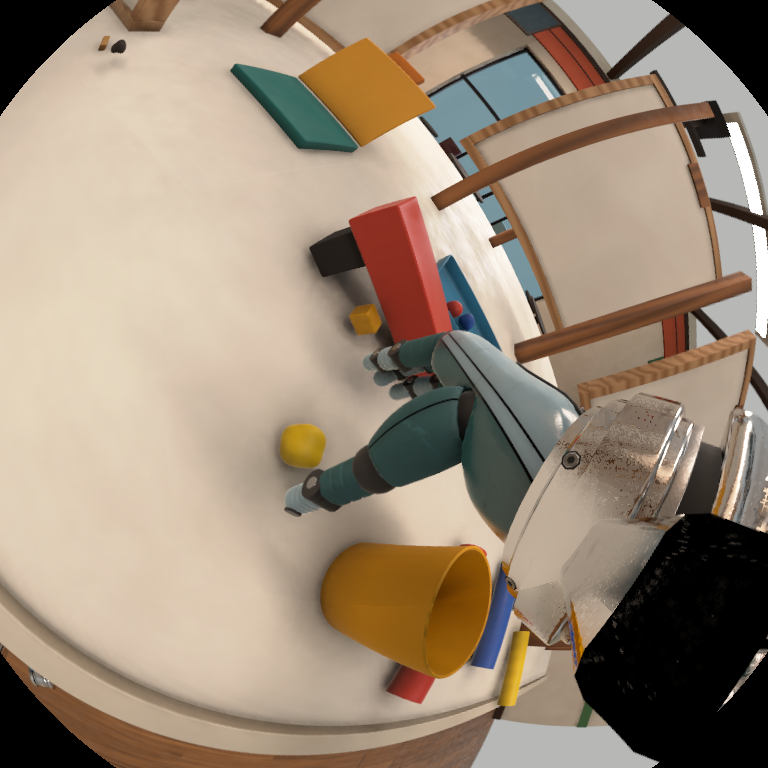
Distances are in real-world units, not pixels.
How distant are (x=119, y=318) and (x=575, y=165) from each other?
1088mm

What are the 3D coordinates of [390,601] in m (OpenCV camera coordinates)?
(0.003, 0.110, 0.114)

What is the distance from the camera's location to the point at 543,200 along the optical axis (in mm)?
678

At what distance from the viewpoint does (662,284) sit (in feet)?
2.042

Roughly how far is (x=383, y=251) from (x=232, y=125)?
22.7cm

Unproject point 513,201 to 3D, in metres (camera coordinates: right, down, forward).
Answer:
(0.425, -0.599, 0.724)

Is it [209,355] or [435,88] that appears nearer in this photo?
[209,355]

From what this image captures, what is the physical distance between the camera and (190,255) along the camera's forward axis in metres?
0.136

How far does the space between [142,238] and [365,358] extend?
168 millimetres

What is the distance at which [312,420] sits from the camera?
0.185 m

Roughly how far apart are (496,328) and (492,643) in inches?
25.52

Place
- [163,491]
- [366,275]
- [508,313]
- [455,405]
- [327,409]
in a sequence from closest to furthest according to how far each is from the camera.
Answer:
[455,405]
[163,491]
[327,409]
[366,275]
[508,313]

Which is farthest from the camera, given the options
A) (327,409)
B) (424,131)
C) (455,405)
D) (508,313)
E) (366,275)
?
(424,131)

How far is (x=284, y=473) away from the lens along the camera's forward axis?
0.158 m

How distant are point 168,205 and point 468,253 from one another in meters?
0.686

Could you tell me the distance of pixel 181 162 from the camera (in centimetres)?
12.9

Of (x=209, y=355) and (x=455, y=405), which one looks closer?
(x=455, y=405)

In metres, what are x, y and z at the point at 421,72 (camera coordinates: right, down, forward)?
(0.558, -4.639, 2.312)

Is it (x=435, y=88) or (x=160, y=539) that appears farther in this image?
(x=435, y=88)

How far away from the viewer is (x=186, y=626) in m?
0.080

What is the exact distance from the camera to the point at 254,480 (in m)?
0.142

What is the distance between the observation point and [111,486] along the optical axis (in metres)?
0.080

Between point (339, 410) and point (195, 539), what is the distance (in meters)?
0.132
